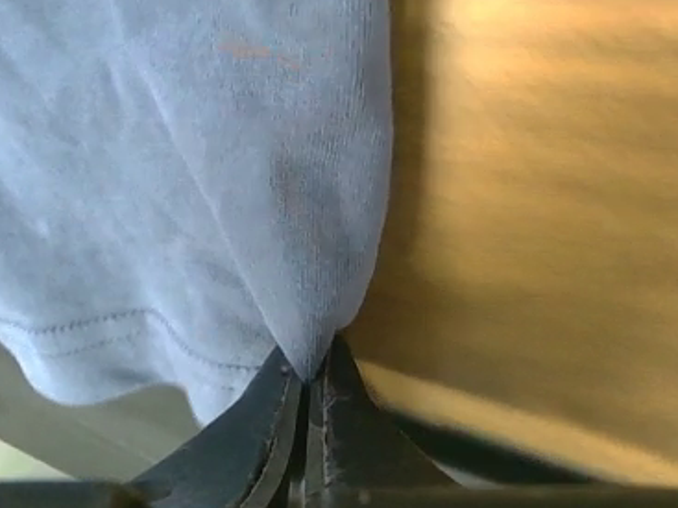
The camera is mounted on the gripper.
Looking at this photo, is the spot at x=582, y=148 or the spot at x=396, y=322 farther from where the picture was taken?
the spot at x=396, y=322

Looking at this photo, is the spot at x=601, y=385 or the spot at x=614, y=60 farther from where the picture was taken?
the spot at x=601, y=385

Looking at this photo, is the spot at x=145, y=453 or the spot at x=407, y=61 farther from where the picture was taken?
the spot at x=145, y=453

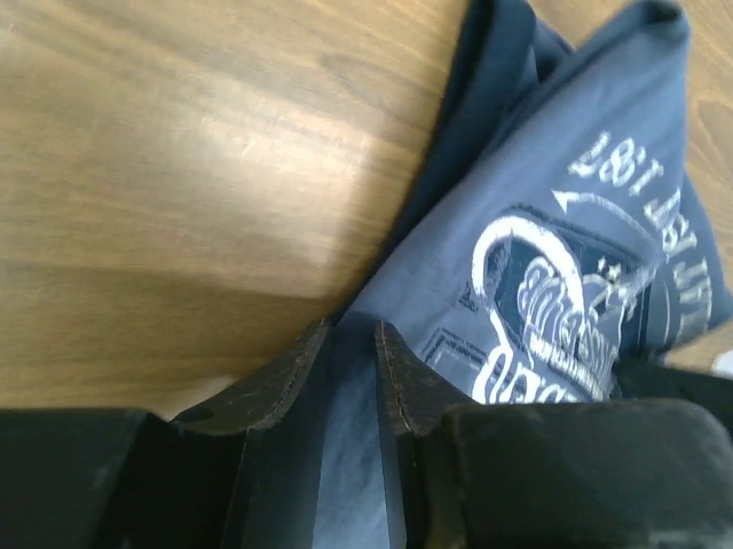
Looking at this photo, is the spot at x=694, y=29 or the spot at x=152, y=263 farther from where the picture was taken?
the spot at x=694, y=29

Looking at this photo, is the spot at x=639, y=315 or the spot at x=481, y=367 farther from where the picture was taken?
the spot at x=639, y=315

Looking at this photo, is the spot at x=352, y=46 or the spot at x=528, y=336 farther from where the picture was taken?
the spot at x=528, y=336

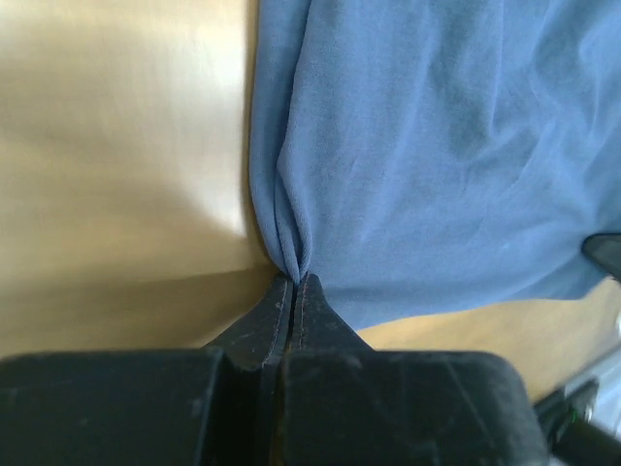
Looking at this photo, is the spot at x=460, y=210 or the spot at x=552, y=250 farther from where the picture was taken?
the spot at x=552, y=250

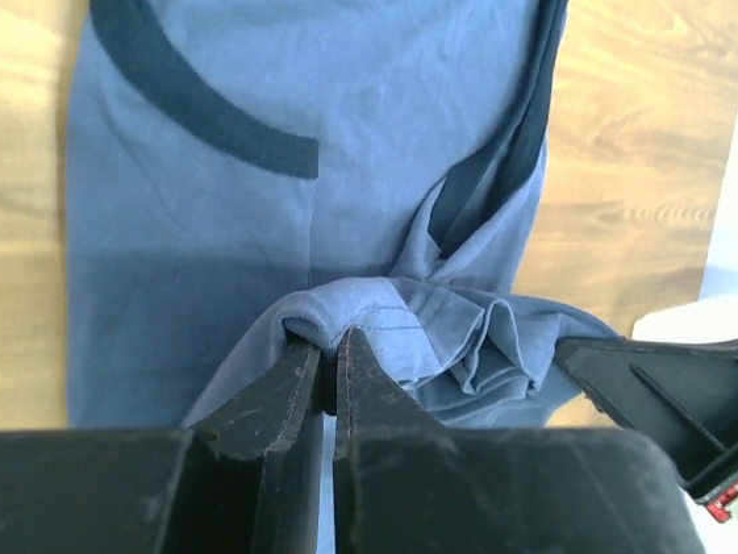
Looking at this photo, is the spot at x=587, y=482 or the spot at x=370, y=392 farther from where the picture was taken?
the spot at x=370, y=392

